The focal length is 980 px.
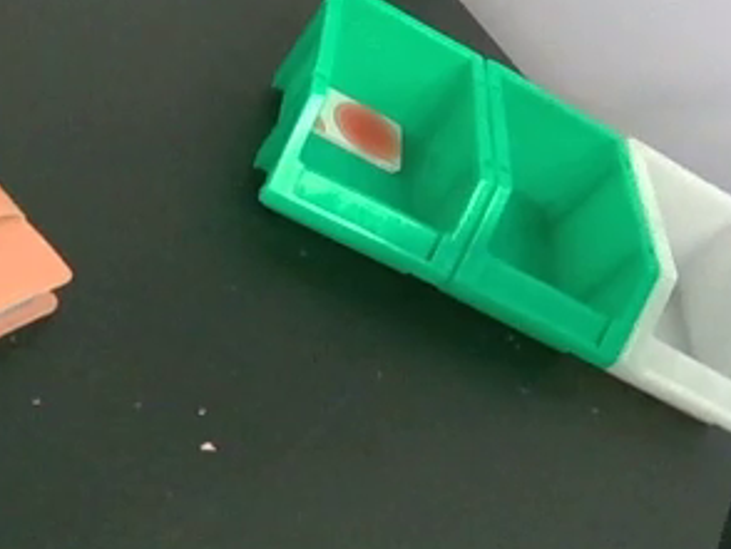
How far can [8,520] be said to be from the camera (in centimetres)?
36.5

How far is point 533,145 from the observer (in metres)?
0.698

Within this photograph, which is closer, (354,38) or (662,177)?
(354,38)

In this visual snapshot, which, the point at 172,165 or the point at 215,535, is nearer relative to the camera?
the point at 215,535

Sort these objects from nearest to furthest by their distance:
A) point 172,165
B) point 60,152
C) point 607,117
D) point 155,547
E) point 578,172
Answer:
point 155,547 → point 60,152 → point 172,165 → point 578,172 → point 607,117

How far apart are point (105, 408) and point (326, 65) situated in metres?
0.235

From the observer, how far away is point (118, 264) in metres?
0.474

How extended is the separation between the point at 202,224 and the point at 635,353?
271 mm

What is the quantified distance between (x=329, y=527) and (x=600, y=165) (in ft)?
1.179

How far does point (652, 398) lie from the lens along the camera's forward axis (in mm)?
659

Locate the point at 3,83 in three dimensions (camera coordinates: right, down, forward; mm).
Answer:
(-196, -103, 506)

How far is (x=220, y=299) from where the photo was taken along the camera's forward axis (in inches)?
19.63

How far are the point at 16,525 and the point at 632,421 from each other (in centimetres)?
39.8

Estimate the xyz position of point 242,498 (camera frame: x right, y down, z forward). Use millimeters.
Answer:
(-55, 98, 432)

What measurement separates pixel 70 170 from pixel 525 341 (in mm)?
296

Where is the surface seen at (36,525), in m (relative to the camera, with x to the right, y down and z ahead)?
(-0.127, 0.097, 0.370)

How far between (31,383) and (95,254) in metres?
0.085

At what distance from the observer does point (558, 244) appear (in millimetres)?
694

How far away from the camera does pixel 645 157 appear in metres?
0.699

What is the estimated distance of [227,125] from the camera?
59.3 centimetres

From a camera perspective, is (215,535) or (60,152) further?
(60,152)

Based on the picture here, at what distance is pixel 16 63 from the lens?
1.714 ft

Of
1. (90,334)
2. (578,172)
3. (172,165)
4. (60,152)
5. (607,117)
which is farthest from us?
(607,117)
